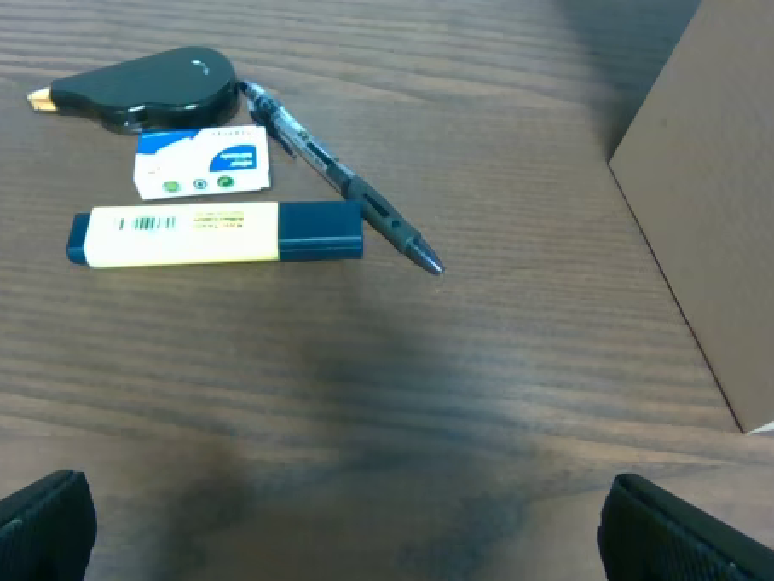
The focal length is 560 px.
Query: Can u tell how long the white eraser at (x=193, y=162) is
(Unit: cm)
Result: About 5.5 cm.
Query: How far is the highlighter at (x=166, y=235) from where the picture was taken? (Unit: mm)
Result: About 215 mm.
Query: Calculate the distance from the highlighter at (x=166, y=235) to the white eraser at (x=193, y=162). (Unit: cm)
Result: About 3.8 cm.
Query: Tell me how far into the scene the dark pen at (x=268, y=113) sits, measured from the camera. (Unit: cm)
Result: About 26.0 cm.
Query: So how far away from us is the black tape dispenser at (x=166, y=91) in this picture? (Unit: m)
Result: About 0.253 m.
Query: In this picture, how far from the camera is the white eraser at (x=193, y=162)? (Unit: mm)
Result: About 233 mm.
